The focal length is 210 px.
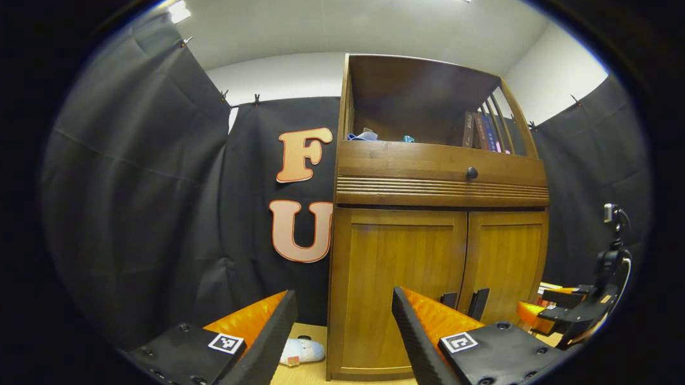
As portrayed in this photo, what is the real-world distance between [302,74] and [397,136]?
44.37 inches

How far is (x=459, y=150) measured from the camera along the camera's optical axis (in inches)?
15.34

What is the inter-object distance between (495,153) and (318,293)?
36.56 inches

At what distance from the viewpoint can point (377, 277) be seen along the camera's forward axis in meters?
0.37

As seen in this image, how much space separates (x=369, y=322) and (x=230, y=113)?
1.42m

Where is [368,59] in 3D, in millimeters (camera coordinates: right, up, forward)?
(93, 537, 574)

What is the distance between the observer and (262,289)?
88.3 cm

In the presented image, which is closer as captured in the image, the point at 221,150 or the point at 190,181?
the point at 190,181

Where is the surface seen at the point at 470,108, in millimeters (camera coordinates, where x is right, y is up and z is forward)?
(582, 441, 722)

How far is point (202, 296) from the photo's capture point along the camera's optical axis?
661mm

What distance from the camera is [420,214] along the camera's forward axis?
0.38 metres

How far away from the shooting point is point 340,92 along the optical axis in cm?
114.2

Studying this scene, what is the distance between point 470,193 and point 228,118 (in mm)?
1305

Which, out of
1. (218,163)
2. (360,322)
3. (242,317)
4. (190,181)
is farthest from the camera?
(218,163)

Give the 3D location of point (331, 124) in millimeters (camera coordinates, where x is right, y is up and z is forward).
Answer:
(-56, 407, 1016)

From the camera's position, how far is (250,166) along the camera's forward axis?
1.01 meters

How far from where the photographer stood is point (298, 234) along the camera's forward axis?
89.5 centimetres

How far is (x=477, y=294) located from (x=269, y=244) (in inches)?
34.71

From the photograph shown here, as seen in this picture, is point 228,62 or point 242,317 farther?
point 228,62

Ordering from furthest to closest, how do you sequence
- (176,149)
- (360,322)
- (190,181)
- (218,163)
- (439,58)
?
1. (439,58)
2. (218,163)
3. (190,181)
4. (176,149)
5. (360,322)

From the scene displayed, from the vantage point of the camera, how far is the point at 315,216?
2.945 feet

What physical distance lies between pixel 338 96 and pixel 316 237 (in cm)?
92.5
